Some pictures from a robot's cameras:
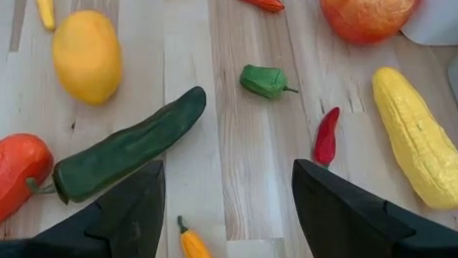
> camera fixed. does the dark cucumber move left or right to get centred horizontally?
Right.
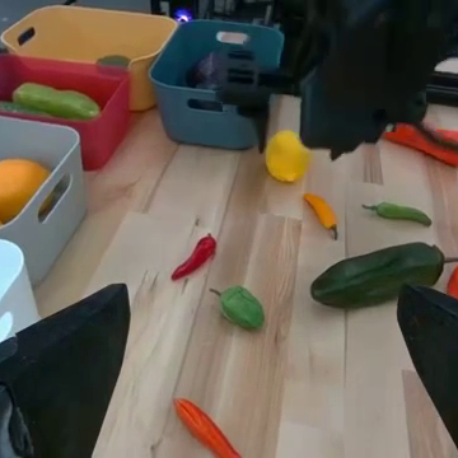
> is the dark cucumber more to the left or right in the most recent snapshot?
Right.
